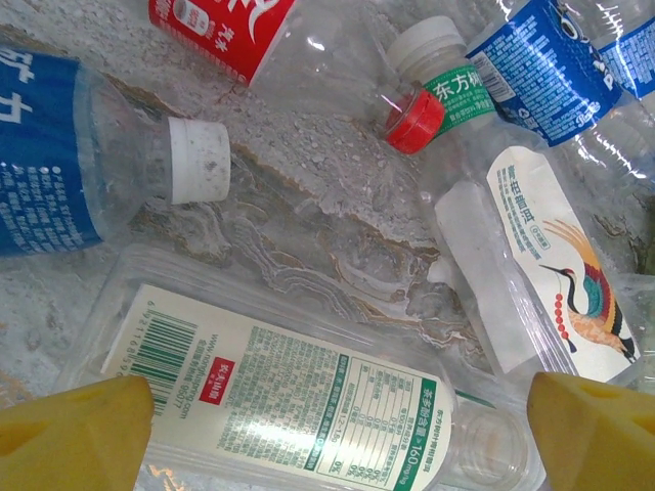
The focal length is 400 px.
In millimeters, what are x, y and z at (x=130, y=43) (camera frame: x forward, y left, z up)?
(177, 90, 90)

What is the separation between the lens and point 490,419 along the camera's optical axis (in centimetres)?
18.8

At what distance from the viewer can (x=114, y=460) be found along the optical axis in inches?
3.08

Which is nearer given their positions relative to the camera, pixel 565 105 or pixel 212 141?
pixel 212 141

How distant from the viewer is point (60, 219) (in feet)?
0.37

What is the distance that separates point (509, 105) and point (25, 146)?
24.2cm

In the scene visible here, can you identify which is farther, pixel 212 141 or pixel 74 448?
pixel 212 141

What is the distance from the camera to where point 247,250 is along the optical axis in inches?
7.35

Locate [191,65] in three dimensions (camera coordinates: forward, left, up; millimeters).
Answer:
(187, 66, 84)

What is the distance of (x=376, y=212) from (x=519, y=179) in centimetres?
7.3

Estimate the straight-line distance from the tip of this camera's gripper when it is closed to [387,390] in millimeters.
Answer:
49

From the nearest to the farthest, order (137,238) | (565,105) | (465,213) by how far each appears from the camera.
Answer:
(137,238) → (465,213) → (565,105)

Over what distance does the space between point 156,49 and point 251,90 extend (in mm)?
45

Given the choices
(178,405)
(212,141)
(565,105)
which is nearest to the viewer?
(178,405)

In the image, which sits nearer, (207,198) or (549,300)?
(207,198)

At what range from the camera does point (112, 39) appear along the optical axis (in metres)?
0.17

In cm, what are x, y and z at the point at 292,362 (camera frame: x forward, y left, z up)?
(12.2, 1.2, -3.5)

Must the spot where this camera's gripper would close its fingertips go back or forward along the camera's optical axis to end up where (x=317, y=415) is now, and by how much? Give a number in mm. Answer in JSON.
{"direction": "forward", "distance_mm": 31}

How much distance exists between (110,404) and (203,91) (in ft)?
0.50

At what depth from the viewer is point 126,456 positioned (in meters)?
0.08

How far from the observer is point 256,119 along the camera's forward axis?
0.20 m

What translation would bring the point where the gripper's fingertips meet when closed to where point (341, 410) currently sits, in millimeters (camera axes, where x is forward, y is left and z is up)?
(35, -1, -18)

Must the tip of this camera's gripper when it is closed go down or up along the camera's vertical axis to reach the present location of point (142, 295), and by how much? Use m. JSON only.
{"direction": "up", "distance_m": 0.022}

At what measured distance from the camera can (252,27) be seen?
0.15 meters

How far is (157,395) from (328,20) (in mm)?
206

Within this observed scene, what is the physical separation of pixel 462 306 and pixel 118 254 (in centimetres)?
18.2

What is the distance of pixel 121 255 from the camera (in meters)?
0.17
